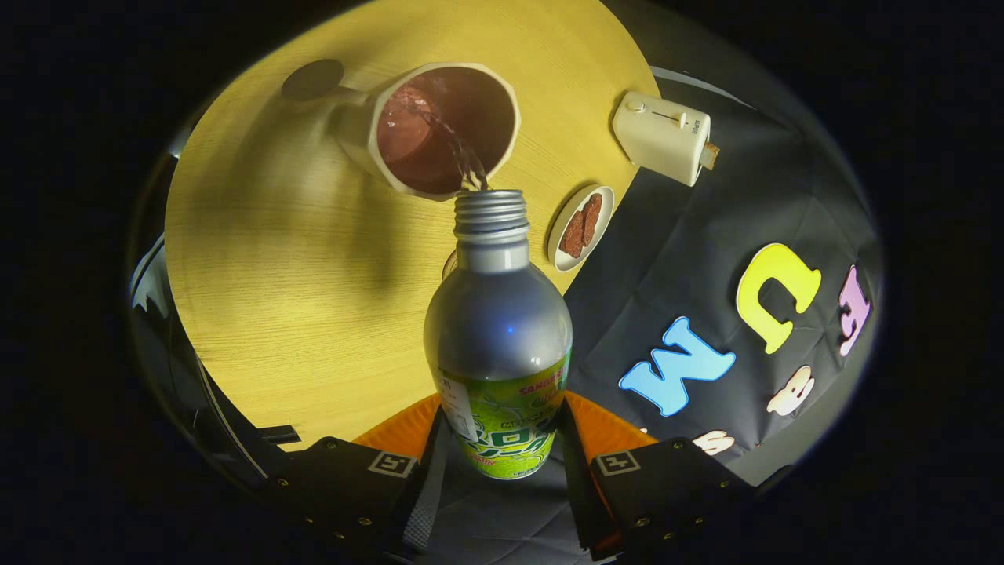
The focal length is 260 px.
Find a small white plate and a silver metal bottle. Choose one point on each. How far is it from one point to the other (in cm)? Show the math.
Small white plate: at (562, 261), depth ~ 51.8 cm
Silver metal bottle: at (496, 316), depth ~ 8.5 cm
Offset across the image ~ 14.3 cm
Depth offset = 51.8 - 8.5 = 43.3 cm
Distance = sqrt(offset across the image**2 + depth offset**2) = sqrt(14.3**2 + 43.3**2) = 45.6 cm
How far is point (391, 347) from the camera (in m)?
0.33
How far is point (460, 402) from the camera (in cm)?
9.6
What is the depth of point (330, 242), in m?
0.20
